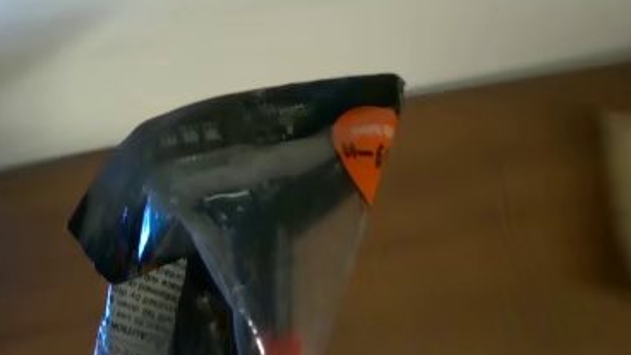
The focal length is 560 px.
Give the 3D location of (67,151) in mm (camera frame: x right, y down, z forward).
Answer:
(-174, -18, 380)

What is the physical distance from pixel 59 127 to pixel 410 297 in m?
0.26

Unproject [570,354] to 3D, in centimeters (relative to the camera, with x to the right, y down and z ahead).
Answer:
(16.8, 11.8, 37.5)

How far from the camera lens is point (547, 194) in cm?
42.4

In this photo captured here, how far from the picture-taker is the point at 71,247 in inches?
14.08

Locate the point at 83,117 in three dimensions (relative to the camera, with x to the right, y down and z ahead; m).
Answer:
(-0.150, -0.039, 0.352)

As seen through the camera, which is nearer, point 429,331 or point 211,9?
point 211,9

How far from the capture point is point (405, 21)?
36.4 cm

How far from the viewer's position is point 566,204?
0.42 m

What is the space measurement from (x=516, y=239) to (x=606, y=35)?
0.18m

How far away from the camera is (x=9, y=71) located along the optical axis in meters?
0.29

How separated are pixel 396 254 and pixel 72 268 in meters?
0.22

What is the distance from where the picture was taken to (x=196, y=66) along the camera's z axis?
340 mm

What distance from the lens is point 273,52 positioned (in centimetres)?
35.3

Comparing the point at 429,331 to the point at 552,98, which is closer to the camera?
the point at 429,331

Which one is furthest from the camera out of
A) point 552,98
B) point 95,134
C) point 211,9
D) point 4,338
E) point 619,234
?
point 552,98

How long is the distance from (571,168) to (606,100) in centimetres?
7.5

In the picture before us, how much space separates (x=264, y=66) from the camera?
1.185 feet

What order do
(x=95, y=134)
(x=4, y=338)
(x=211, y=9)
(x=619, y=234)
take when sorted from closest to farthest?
(x=211, y=9) → (x=4, y=338) → (x=95, y=134) → (x=619, y=234)

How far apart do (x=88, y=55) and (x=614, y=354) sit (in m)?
0.38

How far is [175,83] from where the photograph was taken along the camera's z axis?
1.148 ft

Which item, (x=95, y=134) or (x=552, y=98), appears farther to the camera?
(x=552, y=98)

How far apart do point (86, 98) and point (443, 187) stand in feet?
0.83
